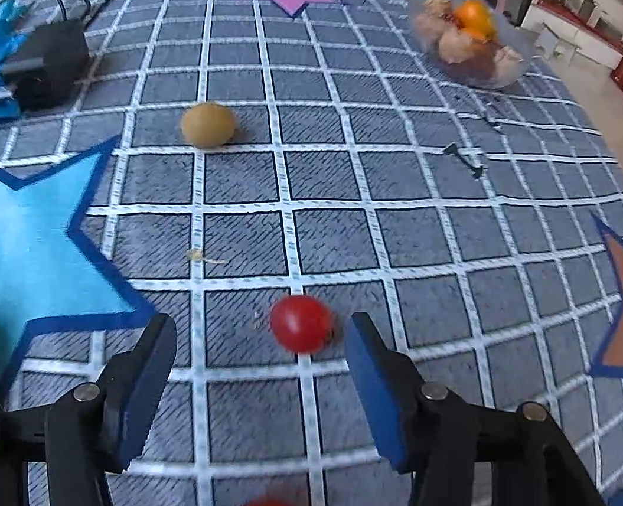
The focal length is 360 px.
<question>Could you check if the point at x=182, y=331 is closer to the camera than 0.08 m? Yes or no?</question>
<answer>no</answer>
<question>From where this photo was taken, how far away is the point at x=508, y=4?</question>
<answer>1.54 m</answer>
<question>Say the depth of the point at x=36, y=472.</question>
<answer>0.10 m</answer>
